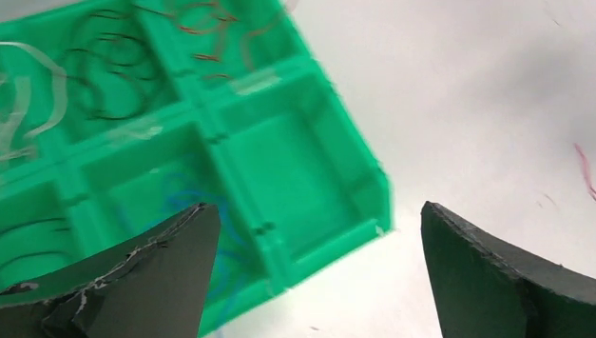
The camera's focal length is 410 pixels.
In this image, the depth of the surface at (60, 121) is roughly 351mm.
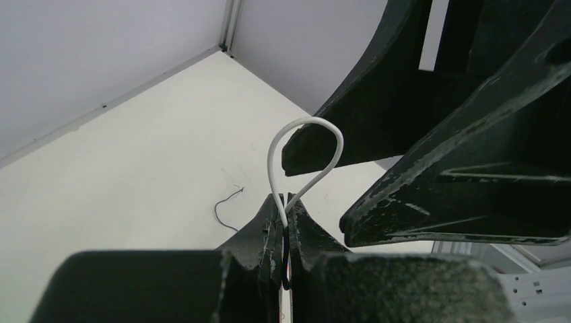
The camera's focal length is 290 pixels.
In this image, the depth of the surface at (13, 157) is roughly 466mm.
